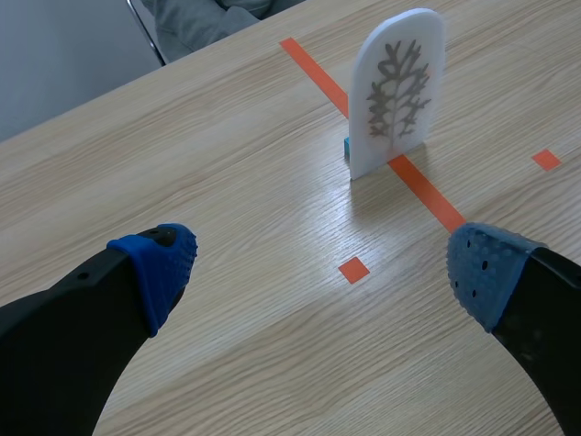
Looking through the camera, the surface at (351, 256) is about 12.8 inches away.
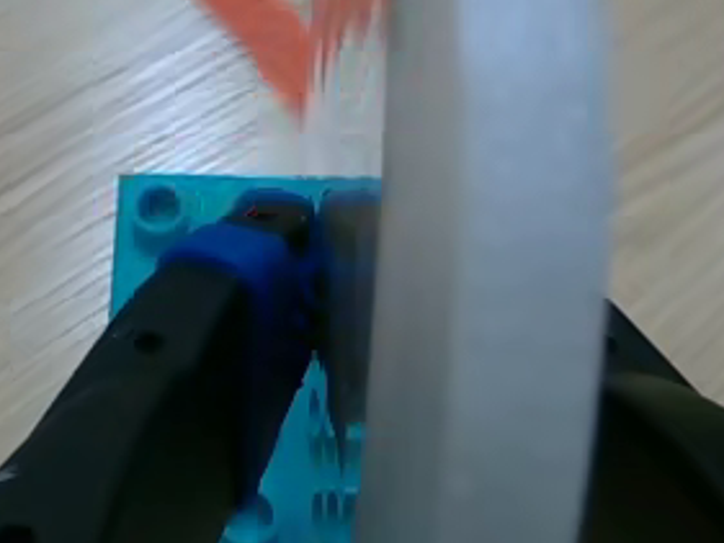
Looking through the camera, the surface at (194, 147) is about 10.3 inches away.
